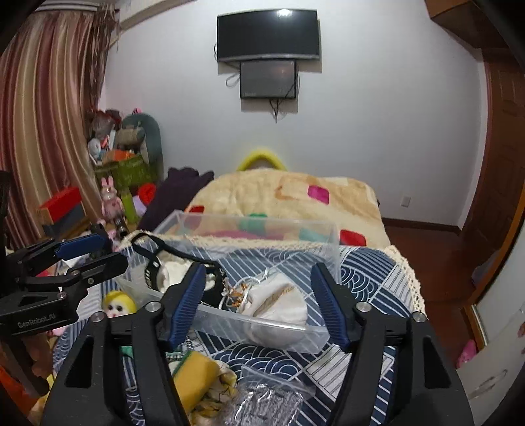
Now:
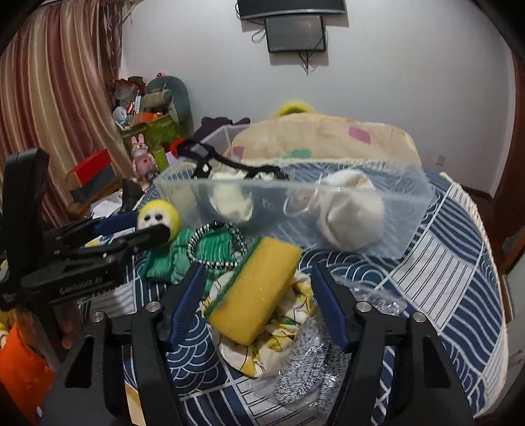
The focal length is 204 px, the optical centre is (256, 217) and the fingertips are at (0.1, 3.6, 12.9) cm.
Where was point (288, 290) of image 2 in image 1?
[215, 379]
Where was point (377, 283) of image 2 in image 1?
[291, 374]
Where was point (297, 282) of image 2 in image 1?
[223, 374]
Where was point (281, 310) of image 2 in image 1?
[209, 393]
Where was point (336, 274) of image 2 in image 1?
[256, 367]
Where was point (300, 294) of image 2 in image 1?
[224, 383]
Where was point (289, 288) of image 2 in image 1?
[217, 378]
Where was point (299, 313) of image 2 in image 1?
[223, 395]
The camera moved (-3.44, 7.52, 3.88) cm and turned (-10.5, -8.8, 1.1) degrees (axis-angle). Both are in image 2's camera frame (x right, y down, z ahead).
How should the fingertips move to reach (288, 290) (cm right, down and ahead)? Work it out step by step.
Same point in image 1: (215, 379)
Lens distortion: too large to triangulate
Estimated depth: about 13.8 cm
Right of the camera: about 2.3 cm
Down from the camera: about 5.2 cm
From the fingertips = (right, down, depth) - fingertips = (2.3, 5.2, 13.8) - (0.1, 3.6, 12.9) = (2.2, 1.6, 0.9) cm
Is that point where the fingertips would close? maybe
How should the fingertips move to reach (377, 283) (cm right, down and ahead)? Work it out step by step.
Same point in image 1: (291, 374)
Lens distortion: too large to triangulate
Estimated depth: about 14.1 cm
Right of the camera: about 10.0 cm
Down from the camera: about 5.5 cm
From the fingertips = (right, down, depth) - fingertips = (10.0, 5.5, 14.1) - (0.1, 3.6, 12.9) = (9.9, 1.9, 1.2) cm
Is that point where the fingertips would close? no
